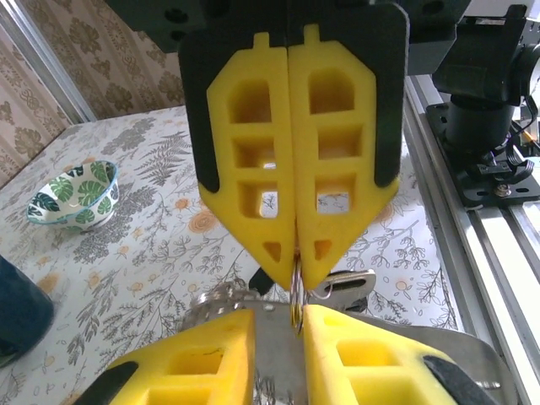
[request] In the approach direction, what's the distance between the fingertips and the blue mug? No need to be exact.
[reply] 0.17 m
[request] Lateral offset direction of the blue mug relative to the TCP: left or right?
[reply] left
